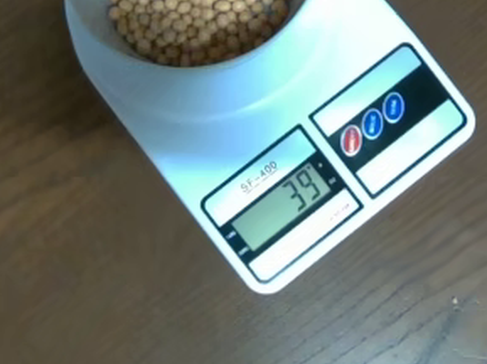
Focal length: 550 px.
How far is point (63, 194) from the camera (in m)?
0.31
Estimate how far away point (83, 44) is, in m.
0.26
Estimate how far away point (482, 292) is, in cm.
29.2
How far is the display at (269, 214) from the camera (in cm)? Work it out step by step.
Physical size ≈ 5.2 cm
Edge pixels: (242, 236), (321, 175)
Apparent size = √((321 − 242)² + (236 − 175)²) = 100 px
Depth = focal length × physical size / apparent size = 550 × 5.2 / 100 = 28.6 cm
